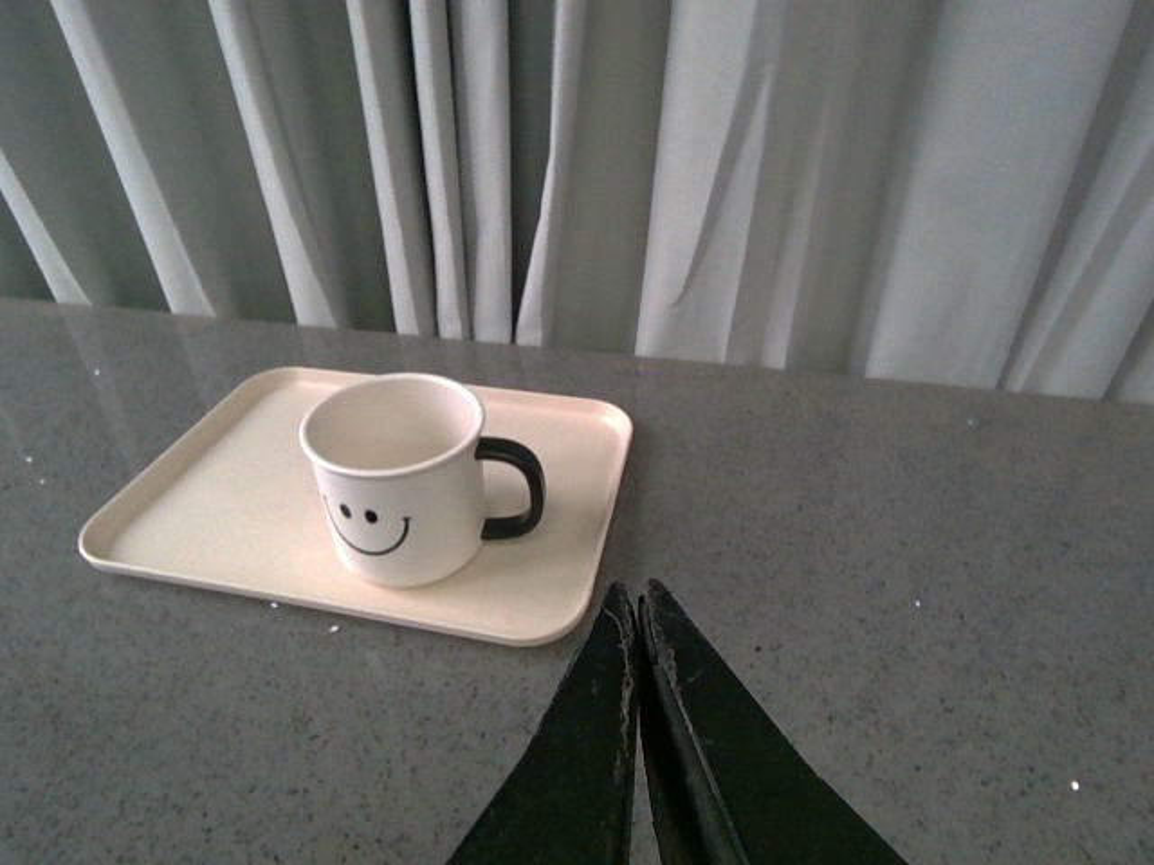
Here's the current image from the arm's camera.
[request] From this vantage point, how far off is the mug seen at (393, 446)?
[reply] 16.8 inches.
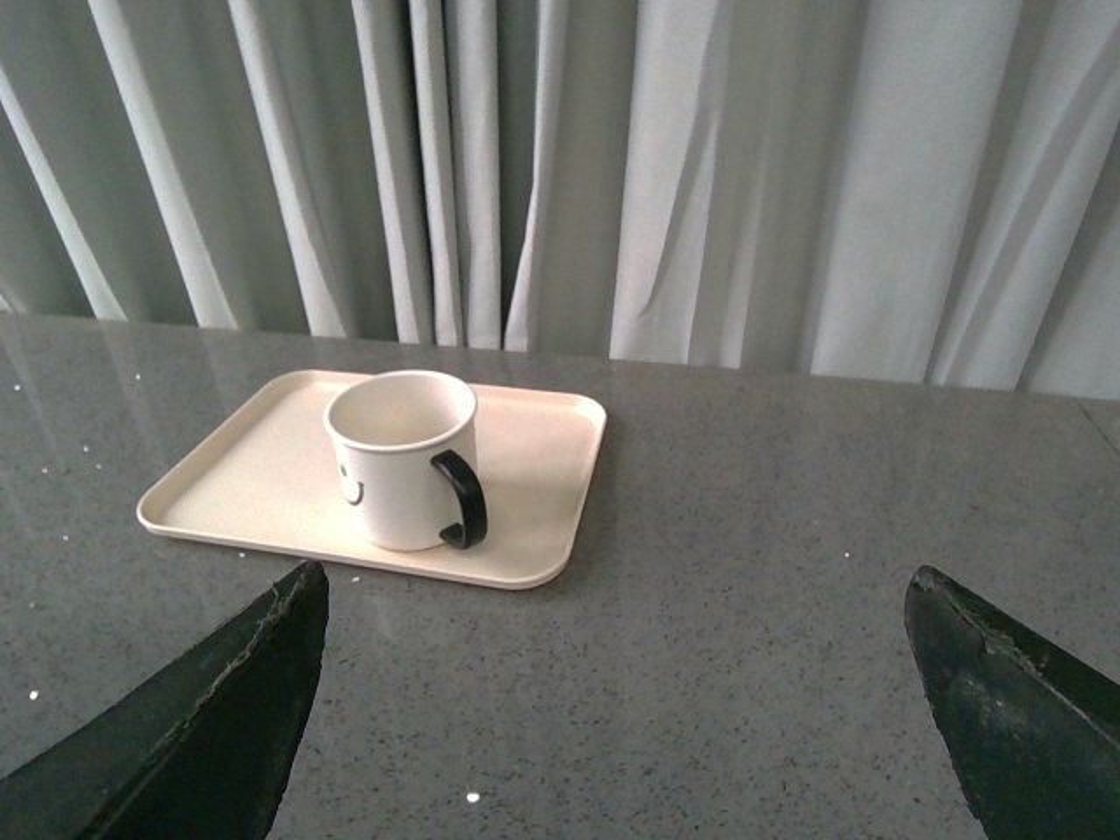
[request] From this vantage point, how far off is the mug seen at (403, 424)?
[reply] 19.1 inches.
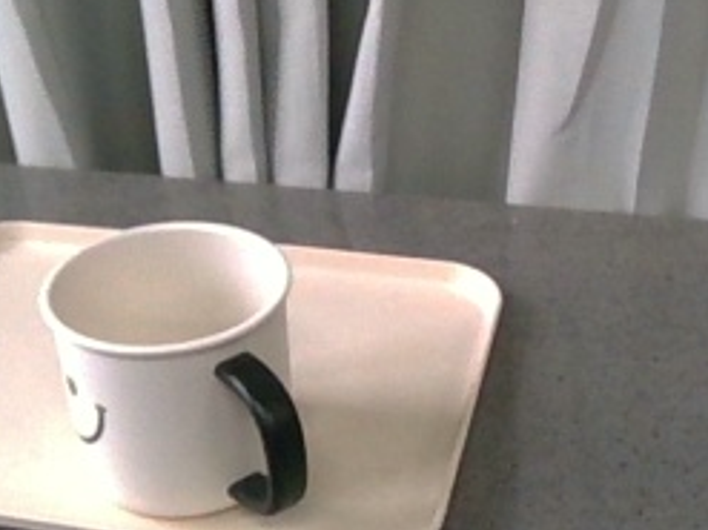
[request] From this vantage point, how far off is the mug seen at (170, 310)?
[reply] 19.2 inches.
